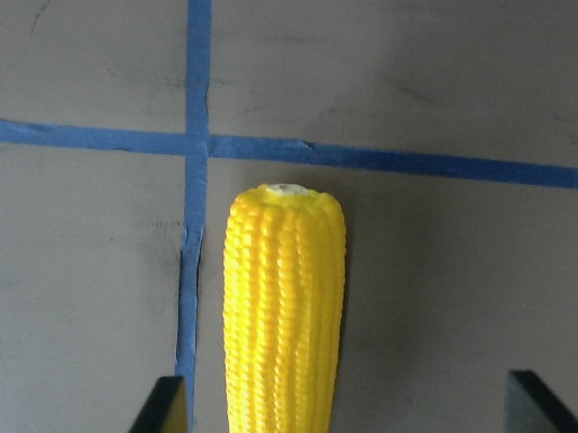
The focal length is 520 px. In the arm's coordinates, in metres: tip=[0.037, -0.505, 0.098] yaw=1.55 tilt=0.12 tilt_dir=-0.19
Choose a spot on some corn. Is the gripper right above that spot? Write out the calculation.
Corn: pixel (283, 257)
Going straight down, the gripper lands at: (333, 305)
Gap right in the image ≈ -0.019 m
Gap up in the image ≈ 0.024 m
Image right, in the arm's axes = (cos(yaw), sin(yaw)) = (cos(1.55), sin(1.55)) = (0.021, 1.000)
Image up, in the arm's axes = (-sin(yaw), cos(yaw)) = (-1.000, 0.021)
Move = gap right * image right + gap up * image up = -0.019 * (0.021, 1.000) + 0.024 * (-1.000, 0.021) = (-0.024, -0.018) m
New position = tip + move = (0.037, -0.505) + (-0.024, -0.018) = (0.013, -0.523) m
Distance to move = sqrt((-0.024)^2 + (-0.018)^2) = 0.030 m
Lined up (within 0.02 m)? 0.030 >= 0.02, so no
